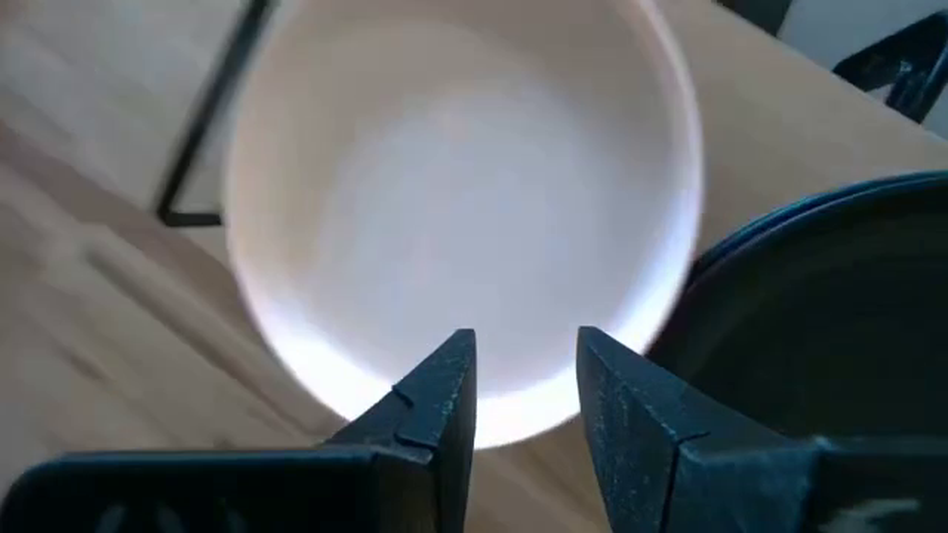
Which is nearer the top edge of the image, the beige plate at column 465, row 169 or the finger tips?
The beige plate at column 465, row 169

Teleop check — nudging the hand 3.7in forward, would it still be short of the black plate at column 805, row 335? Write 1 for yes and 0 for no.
0

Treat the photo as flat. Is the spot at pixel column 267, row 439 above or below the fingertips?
Below

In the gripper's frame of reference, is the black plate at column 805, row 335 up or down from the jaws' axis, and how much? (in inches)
Down 1.1in

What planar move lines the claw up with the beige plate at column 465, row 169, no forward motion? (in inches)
Left 0.7in, up 0.8in

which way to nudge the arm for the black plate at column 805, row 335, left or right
Right

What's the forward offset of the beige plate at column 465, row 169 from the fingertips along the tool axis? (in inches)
4.7in

